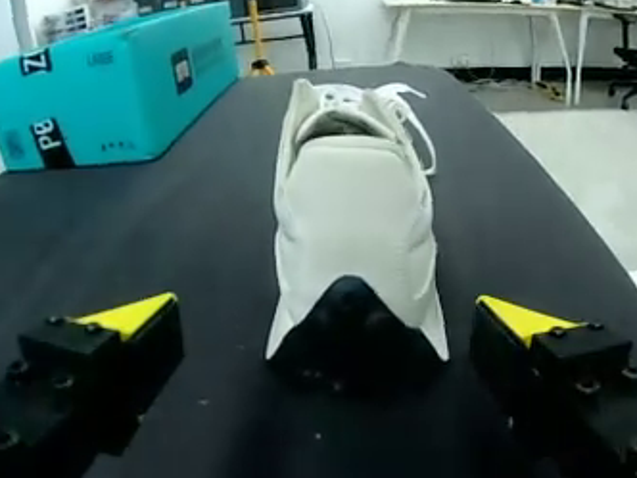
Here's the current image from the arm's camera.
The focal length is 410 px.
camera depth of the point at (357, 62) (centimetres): 301
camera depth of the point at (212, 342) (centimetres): 22
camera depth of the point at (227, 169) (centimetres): 41
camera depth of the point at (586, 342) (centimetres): 7
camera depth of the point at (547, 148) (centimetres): 190
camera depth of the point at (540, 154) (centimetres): 185
